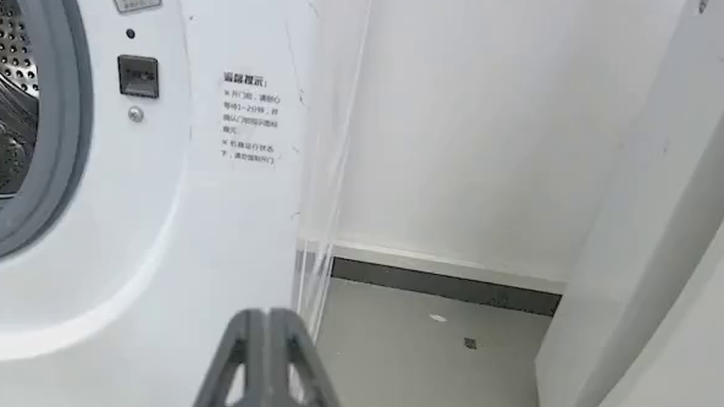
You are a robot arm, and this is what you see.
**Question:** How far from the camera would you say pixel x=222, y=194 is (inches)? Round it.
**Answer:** 13 in.

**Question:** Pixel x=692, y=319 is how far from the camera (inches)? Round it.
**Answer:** 21 in.

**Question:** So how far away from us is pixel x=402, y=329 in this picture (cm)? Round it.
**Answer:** 92 cm.

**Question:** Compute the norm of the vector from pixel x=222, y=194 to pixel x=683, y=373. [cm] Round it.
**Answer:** 46 cm.

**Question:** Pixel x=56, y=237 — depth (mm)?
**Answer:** 390 mm.

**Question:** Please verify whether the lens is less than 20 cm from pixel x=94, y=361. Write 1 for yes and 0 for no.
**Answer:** 0

